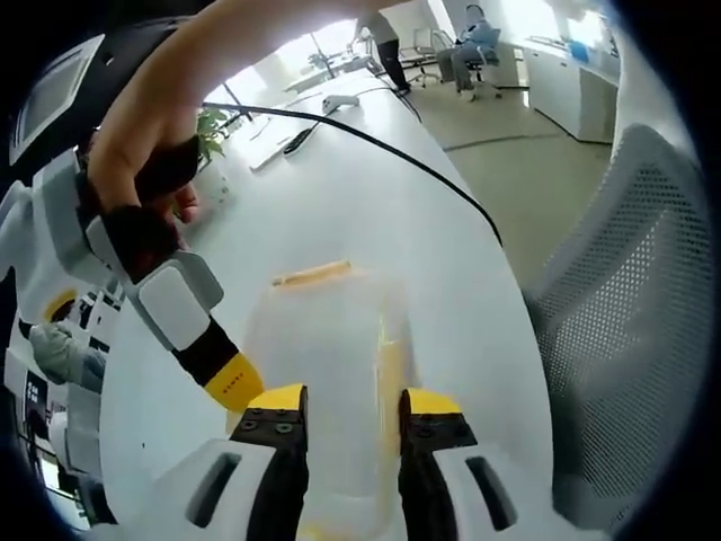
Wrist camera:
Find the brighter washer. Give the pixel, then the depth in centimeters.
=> Brighter washer not found.
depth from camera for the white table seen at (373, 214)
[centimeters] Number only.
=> 28.4
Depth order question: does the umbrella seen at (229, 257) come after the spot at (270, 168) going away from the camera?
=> Not found.
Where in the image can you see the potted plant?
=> (214, 124)
